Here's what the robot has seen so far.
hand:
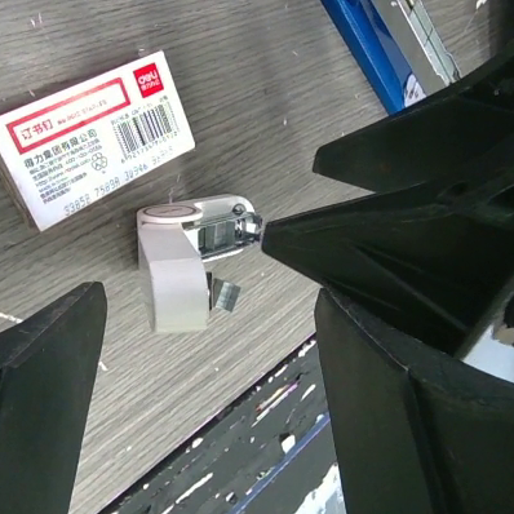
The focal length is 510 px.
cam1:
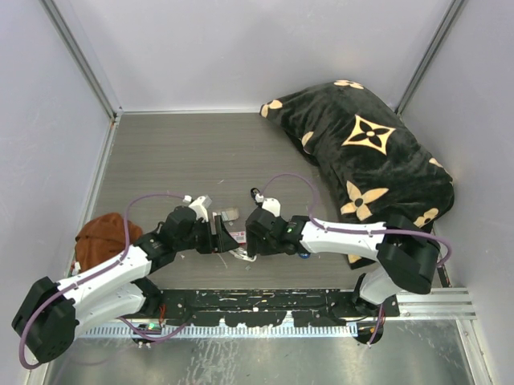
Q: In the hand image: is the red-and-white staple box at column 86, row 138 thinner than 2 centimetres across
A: nope
